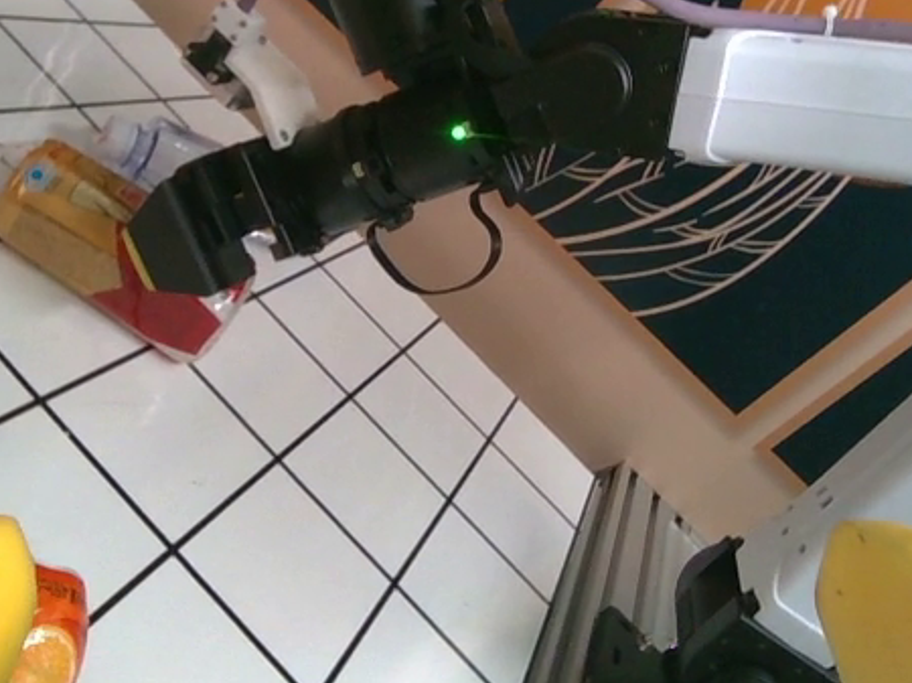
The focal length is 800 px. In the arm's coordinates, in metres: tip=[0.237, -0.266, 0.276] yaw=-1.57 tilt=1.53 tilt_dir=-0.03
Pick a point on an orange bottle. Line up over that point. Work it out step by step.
Orange bottle: pixel (43, 677)
Spot straight below the gripper: below the image
Error right in the image: about 0.005 m
Error up in the image: about 0.092 m
Image right, in the arm's axes = (cos(yaw), sin(yaw)) = (cos(-1.57), sin(-1.57)) = (0.001, -1.000)
Image up, in the arm's axes = (-sin(yaw), cos(yaw)) = (1.000, 0.001)
Move = error right * image right + error up * image up = 0.005 * (0.001, -1.000) + 0.092 * (1.000, 0.001) = (0.092, -0.005) m
New position = tip + move = (0.237, -0.266) + (0.092, -0.005) = (0.329, -0.271) m
Distance to move = sqrt(0.092^2 + (-0.005)^2) = 0.092 m
Lined up before moving (within 0.02 m)? 0.092 >= 0.02, so no
